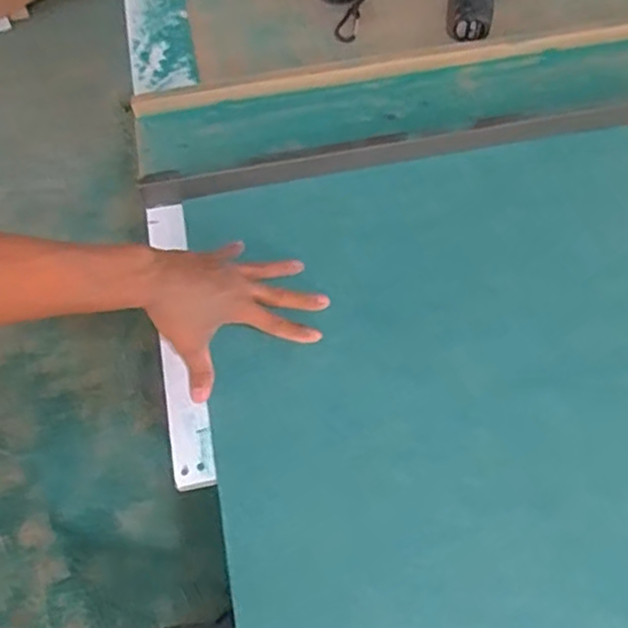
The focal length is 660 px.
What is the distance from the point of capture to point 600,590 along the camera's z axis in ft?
1.785

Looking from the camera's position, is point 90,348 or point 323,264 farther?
point 90,348

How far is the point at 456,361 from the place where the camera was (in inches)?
25.12

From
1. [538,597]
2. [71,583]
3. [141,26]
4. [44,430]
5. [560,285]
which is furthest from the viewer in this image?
[44,430]

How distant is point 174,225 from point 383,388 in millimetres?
297

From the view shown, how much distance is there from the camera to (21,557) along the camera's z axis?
133.2 cm

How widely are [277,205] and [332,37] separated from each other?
0.274 meters

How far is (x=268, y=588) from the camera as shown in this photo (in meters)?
0.556

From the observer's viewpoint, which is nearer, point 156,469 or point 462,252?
point 462,252

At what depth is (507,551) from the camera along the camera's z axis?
0.557m

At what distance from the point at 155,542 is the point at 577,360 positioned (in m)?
1.003

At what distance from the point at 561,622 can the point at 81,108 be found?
159.5 cm

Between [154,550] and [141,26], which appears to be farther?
[154,550]

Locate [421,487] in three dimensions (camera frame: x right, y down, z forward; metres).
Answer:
(0.095, 0.154, 0.591)

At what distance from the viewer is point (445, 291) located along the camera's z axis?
66.8 cm

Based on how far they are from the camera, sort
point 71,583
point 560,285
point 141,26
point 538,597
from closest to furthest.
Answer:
point 538,597 → point 560,285 → point 141,26 → point 71,583

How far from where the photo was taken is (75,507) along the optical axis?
4.521 ft

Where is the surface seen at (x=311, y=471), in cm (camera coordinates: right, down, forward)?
(-0.2, 14.2, 60.4)

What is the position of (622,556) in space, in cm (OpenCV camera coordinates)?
(25.6, 20.0, 55.4)

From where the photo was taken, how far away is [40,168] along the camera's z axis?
170.1 centimetres

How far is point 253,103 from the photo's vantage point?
76.0cm

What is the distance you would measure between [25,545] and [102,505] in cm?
16.3

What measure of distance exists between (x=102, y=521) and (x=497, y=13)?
1.165 metres
